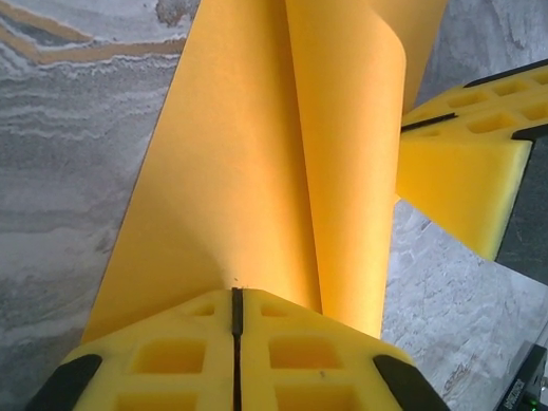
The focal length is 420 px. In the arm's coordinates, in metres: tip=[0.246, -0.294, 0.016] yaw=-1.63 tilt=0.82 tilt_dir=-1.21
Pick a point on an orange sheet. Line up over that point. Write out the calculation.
Orange sheet: pixel (264, 191)
Going straight down, the gripper lands at: (225, 308)
Gap right in the picture ~ 0.010 m
Gap up in the picture ~ 0.027 m
Picture right, in the arm's axes = (cos(yaw), sin(yaw)) = (cos(-1.63), sin(-1.63)) = (-0.059, -0.998)
Picture up, in the arm's axes = (-sin(yaw), cos(yaw)) = (0.998, -0.059)
Move = gap right * picture right + gap up * picture up = 0.010 * (-0.059, -0.998) + 0.027 * (0.998, -0.059) = (0.026, -0.012) m
New position = tip + move = (0.246, -0.294) + (0.026, -0.012) = (0.272, -0.306) m
Length of the move = sqrt(0.026**2 + (-0.012)**2) = 0.029 m
Lined up already (within 0.02 m)? 0.029 >= 0.02, so no
